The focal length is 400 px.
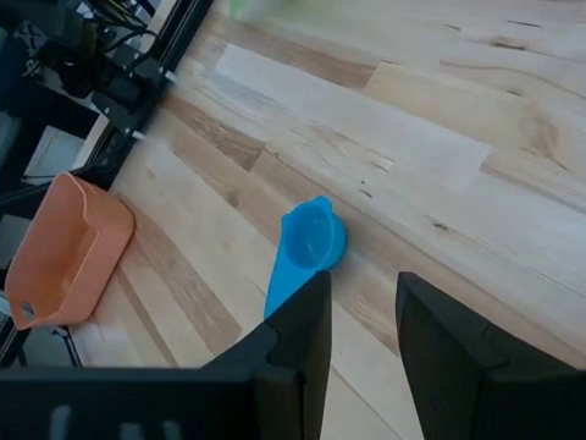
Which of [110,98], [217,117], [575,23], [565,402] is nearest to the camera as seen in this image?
[565,402]

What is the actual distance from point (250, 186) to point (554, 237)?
12.33 inches

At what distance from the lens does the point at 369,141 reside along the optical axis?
373mm

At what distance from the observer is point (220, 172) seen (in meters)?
0.507

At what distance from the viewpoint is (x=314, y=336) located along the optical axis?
70mm

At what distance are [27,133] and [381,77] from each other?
2.941 ft

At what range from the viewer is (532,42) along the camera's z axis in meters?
0.297

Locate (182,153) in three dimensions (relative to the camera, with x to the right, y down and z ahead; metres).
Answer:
(-0.155, -0.094, 0.578)

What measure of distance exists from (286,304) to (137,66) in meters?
0.687

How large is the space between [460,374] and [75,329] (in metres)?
0.680

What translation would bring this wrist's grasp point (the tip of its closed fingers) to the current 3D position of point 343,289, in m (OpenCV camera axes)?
(0.025, 0.041, 0.239)

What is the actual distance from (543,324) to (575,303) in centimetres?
2.3

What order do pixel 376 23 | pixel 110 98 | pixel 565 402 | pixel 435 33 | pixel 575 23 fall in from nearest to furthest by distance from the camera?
pixel 565 402
pixel 575 23
pixel 435 33
pixel 376 23
pixel 110 98

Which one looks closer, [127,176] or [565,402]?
[565,402]

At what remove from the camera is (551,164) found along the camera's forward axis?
265 mm

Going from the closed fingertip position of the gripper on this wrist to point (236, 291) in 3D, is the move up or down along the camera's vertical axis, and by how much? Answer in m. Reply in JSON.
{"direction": "down", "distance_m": 0.057}

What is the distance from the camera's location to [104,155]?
67.6cm

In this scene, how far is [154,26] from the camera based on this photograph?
72.8cm

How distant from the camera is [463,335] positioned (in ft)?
0.219

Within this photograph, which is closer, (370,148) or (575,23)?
(575,23)

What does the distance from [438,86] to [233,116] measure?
27.5cm

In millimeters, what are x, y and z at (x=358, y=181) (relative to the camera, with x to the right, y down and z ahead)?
(62, -36, 369)

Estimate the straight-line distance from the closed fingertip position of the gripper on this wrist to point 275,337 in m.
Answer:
0.045

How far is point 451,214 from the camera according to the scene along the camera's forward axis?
0.302m

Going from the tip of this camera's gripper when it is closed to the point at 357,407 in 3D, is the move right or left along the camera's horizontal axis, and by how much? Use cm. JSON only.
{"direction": "right", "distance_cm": 3.1}

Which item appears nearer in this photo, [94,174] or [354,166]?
[354,166]

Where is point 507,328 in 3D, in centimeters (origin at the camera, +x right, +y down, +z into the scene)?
(14.5, 7.3, 25.5)
